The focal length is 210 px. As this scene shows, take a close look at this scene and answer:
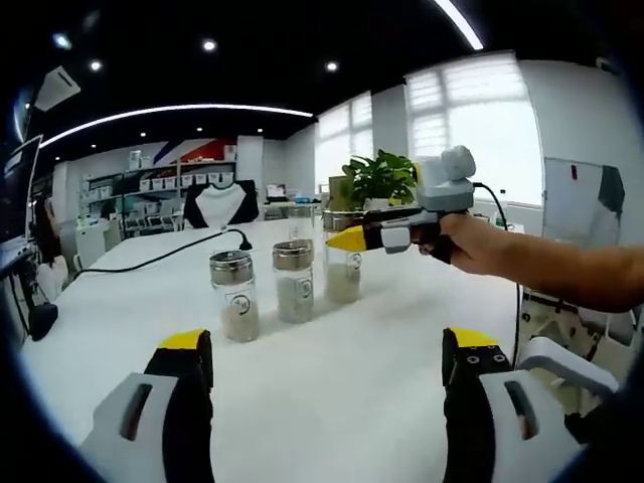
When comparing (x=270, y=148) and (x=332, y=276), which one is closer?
(x=332, y=276)

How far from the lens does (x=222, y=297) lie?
17.9 centimetres

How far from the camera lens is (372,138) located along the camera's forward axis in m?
2.886

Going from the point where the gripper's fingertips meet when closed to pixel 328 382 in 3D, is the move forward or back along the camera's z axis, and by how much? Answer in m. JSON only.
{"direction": "forward", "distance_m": 0.020}

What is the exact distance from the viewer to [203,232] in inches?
32.90

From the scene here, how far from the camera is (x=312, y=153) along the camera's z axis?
171.10 inches

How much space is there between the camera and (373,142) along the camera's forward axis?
2897 mm

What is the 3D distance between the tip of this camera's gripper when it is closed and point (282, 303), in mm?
123

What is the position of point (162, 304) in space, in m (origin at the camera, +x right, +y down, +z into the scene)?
(-0.250, 0.097, 0.235)

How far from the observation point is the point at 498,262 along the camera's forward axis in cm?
17.6

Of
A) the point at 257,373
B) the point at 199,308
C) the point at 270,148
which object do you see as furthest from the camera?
the point at 270,148

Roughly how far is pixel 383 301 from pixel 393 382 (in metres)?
0.147

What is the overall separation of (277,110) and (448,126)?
2.944 m

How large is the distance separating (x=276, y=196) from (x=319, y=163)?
4.669 ft

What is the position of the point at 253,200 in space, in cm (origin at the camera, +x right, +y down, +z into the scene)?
(-43.7, -22.5, 115.6)

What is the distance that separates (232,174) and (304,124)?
2052 mm

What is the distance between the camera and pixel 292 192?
146.79 inches

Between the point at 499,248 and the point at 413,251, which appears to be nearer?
the point at 499,248

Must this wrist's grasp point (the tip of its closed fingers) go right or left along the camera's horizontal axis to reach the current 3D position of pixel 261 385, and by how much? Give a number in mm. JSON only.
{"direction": "left", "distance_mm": 52}

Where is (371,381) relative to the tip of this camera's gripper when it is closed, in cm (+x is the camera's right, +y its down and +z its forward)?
(3.8, 6.6, 1.8)

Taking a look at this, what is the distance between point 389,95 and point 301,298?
3230 mm

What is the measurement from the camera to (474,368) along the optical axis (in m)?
0.058

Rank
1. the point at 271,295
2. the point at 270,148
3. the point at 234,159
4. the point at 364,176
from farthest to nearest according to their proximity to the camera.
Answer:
the point at 270,148 > the point at 234,159 > the point at 364,176 > the point at 271,295

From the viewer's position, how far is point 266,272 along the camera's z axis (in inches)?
15.49

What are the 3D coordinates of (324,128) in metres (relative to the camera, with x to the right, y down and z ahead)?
(-0.085, -2.263, 3.888)

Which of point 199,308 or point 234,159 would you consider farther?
point 234,159

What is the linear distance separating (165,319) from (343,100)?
408.1cm
